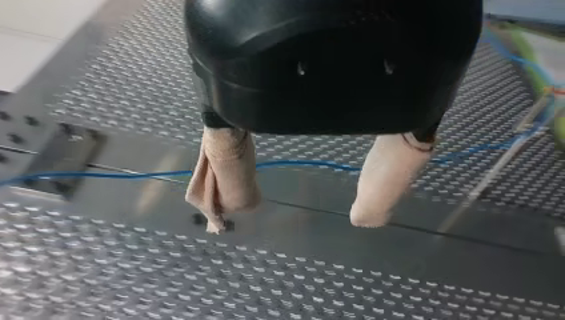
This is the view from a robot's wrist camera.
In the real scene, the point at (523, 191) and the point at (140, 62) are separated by 561 millimeters, point to point.
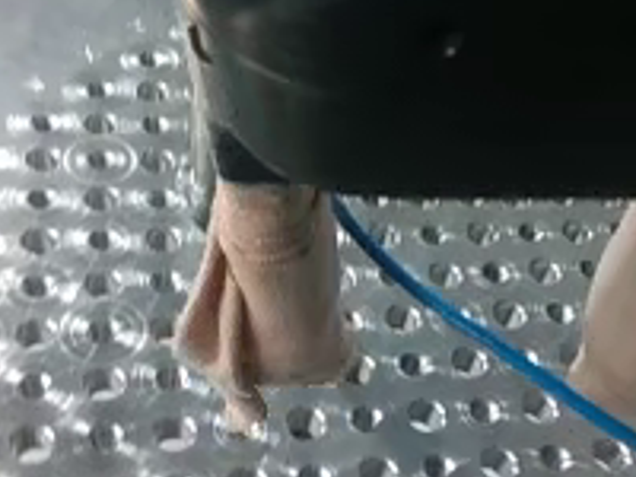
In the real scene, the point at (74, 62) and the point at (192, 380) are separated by 114 millimeters, point to point.
